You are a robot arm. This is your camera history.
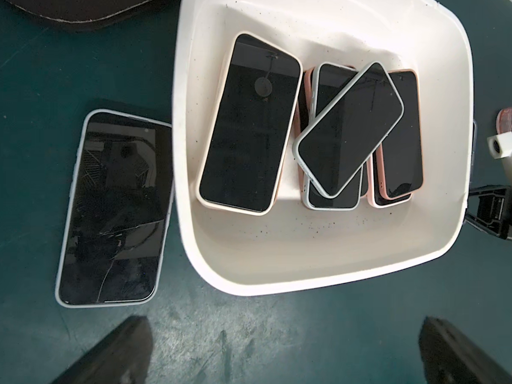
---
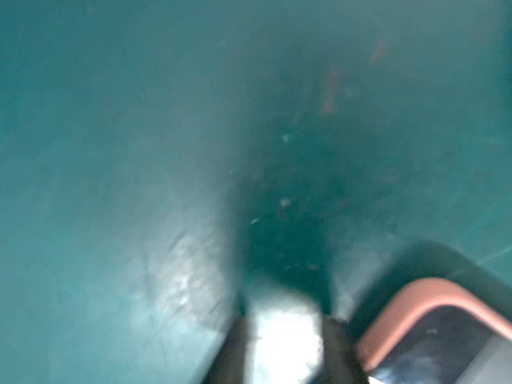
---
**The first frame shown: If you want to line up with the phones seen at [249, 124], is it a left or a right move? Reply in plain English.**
Horizontally, the phones seen at [249, 124] are offset from the gripper to the left.

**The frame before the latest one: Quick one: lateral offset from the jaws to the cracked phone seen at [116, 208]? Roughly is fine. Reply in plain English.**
The lateral move that lines the hand up with the cracked phone seen at [116, 208] is 14 cm left.

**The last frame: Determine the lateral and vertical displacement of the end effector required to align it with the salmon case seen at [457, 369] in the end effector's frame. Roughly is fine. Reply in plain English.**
To center the salmon case seen at [457, 369] on the tool axis, the gripper moves 5 cm right and 1 cm down.

